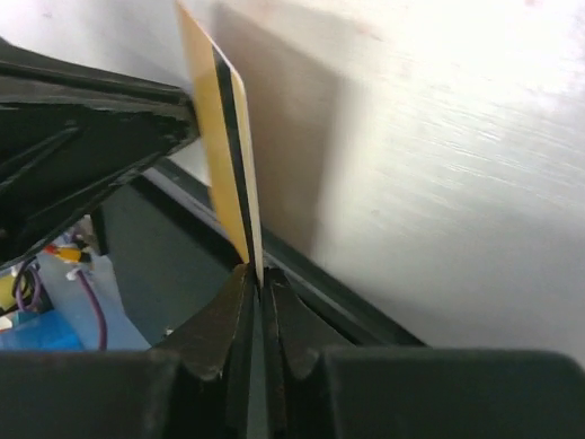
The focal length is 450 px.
### Need to know how much deeper the spot at <179, 139> is than the spot at <269, 66>. In cm, please. Return JSON.
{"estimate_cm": 3.1}

### Need to know how much deeper the spot at <41, 322> is than the spot at <453, 161>. In cm, please. Return JSON.
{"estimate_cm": 57.5}

### Need to know how much deeper the spot at <245, 308> is than the spot at <216, 340>. In cm, please. Return JSON.
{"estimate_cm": 2.3}

### Estimate the camera's range to the spot at <442, 113>. In cm, please. Return JSON.
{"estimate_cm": 8.6}

### Any idea how far the spot at <269, 66> is from the spot at <453, 161>? In cm, please. Return JSON.
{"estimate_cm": 5.5}

### Let me check the distance from the spot at <442, 113> to the spot at <216, 340>. In cm, please. Return JSON.
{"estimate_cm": 6.1}

### The spot at <245, 308> from the spot at <41, 322>, distance? In cm, please. Return JSON.
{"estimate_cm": 68.7}

